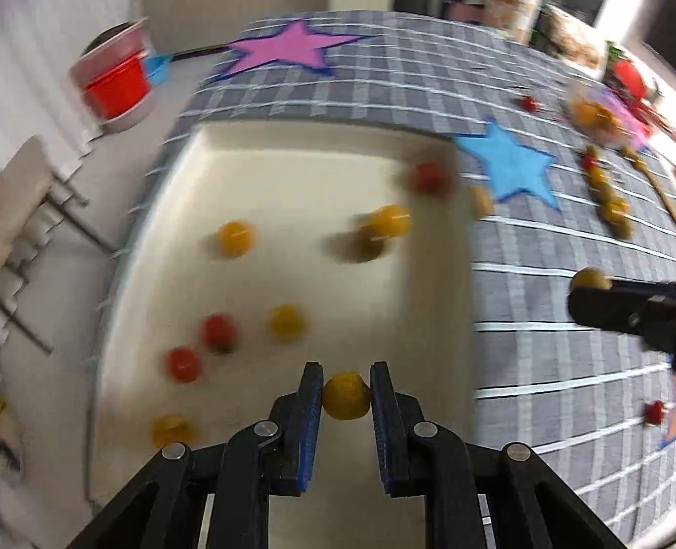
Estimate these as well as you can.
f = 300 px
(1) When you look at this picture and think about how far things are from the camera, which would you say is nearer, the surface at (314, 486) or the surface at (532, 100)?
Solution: The surface at (314, 486)
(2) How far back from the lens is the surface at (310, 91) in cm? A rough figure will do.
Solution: 28 cm
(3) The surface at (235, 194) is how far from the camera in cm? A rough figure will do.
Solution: 22 cm
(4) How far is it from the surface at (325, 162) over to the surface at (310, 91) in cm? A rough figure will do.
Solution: 11 cm
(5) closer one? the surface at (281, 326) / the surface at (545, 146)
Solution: The surface at (281, 326)
